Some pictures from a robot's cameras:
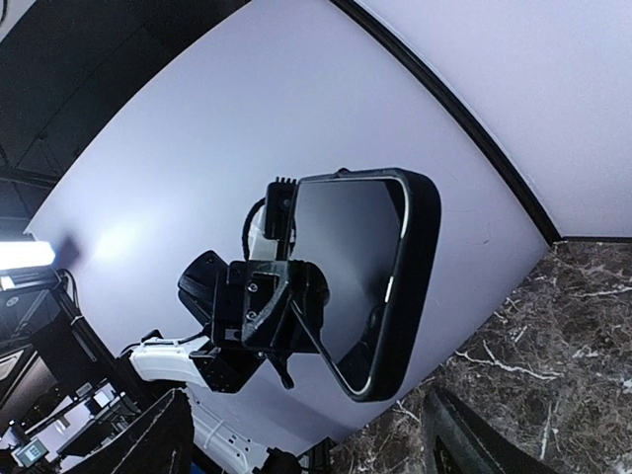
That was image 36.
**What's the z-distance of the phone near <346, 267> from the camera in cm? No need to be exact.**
Estimated at 12cm.

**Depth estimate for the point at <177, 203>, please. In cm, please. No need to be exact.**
The depth is 70cm.

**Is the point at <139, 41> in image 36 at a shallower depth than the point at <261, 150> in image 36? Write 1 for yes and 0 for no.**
0

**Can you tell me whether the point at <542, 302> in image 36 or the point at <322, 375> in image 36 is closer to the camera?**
the point at <542, 302> in image 36

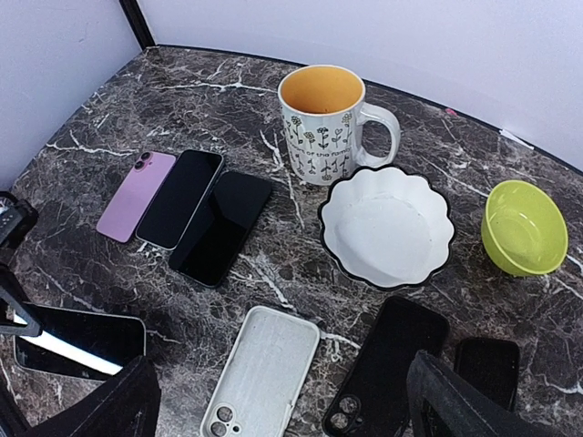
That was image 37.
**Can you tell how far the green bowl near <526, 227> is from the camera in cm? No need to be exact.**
Close to 30cm.

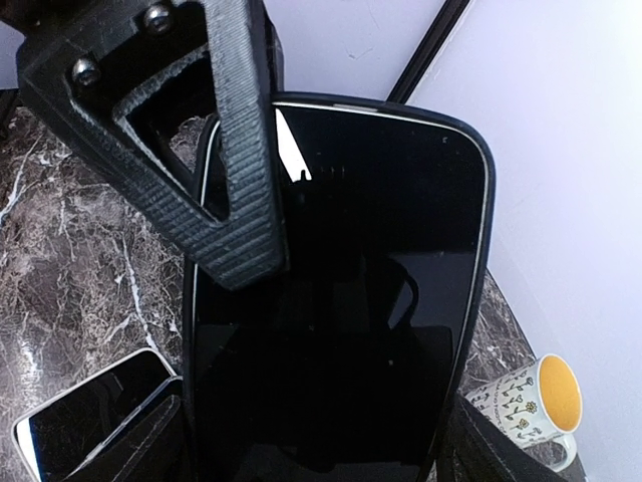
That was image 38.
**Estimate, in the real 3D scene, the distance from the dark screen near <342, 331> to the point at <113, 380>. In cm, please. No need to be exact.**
Approximately 24cm.

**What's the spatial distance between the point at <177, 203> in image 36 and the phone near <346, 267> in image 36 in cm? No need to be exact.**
66cm

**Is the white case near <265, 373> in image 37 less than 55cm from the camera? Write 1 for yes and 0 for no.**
1

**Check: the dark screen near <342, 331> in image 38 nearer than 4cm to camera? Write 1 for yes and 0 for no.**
0

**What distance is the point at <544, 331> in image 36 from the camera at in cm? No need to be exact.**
Looks like 46cm.

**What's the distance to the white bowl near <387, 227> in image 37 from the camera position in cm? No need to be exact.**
Somewhere near 33cm.

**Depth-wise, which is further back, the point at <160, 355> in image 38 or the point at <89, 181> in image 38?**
It's the point at <89, 181> in image 38.

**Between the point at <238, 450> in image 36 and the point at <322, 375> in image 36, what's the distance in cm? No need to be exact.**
~26cm

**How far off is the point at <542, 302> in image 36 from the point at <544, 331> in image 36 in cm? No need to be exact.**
I'd say 8cm.

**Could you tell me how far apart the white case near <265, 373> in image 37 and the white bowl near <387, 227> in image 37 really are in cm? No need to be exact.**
About 20cm apart.

